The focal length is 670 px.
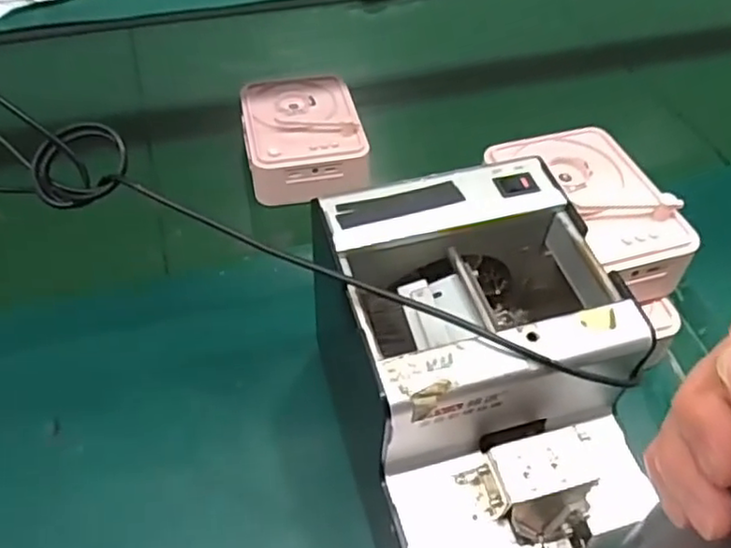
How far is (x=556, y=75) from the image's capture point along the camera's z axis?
840 millimetres

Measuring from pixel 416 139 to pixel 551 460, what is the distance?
2.072 ft

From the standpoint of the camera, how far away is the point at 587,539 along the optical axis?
0.304 metres

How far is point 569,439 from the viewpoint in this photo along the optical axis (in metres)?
0.305

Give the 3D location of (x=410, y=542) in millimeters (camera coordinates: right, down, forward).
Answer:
(20, 120, 299)

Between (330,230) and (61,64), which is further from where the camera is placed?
(61,64)

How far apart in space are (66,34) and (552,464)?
27.09 inches

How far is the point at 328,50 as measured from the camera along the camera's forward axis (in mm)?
796

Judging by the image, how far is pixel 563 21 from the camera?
0.894 meters

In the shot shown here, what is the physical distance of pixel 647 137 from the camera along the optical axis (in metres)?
0.820

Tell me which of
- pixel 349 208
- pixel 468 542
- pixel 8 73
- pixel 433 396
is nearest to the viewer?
pixel 433 396

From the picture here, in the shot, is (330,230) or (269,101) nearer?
(330,230)

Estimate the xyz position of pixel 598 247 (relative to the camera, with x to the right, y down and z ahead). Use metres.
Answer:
(0.139, -0.016, 0.398)

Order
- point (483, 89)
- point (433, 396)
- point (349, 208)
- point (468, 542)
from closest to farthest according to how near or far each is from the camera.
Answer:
point (433, 396) < point (468, 542) < point (349, 208) < point (483, 89)

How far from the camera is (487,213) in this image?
0.337 meters

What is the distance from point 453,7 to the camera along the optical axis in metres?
0.845

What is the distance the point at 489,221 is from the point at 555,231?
0.035m

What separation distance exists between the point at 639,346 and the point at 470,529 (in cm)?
11.2

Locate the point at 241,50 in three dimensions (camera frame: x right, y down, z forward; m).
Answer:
(-0.131, -0.238, 0.707)

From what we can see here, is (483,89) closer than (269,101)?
No

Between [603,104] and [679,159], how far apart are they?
113mm

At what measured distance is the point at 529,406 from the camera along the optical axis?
0.336m

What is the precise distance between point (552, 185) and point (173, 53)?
507 mm
